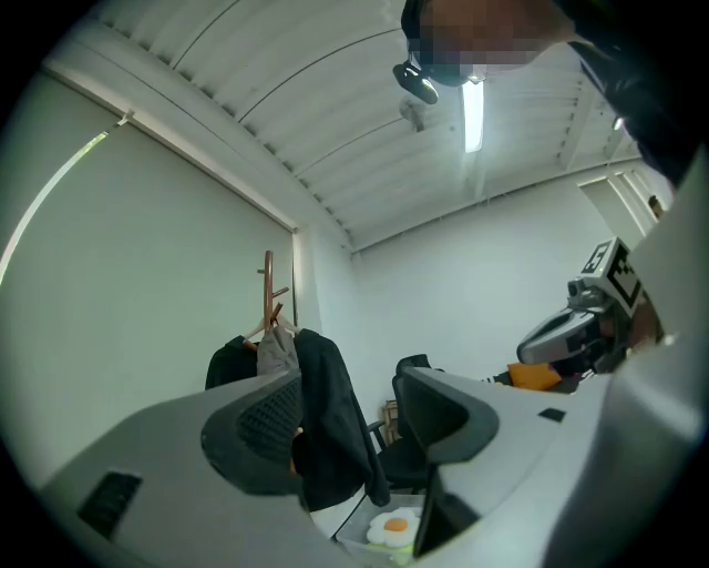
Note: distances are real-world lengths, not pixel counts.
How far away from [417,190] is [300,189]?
1414 mm

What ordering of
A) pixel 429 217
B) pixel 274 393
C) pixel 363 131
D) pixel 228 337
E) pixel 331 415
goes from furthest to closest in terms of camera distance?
1. pixel 429 217
2. pixel 363 131
3. pixel 228 337
4. pixel 331 415
5. pixel 274 393

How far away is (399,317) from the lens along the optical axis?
2.116m

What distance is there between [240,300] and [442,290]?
6.945 feet

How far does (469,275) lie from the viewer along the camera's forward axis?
6.156 feet

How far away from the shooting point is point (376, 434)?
1161 millimetres

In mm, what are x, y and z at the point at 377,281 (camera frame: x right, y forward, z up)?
(344, 2382, 48)

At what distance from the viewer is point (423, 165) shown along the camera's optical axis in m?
1.574

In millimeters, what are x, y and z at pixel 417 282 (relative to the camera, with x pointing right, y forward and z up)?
(848, 2142, 29)

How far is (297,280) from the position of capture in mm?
1514

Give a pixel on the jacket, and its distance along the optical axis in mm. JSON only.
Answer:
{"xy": [334, 427], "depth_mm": 417}

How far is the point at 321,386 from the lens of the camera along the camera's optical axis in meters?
0.522

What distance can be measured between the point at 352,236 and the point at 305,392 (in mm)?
2333

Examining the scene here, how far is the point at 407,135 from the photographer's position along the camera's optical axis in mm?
1253

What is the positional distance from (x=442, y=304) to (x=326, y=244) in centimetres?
159.5

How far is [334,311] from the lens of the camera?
60.31 inches

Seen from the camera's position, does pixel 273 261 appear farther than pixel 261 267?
Yes
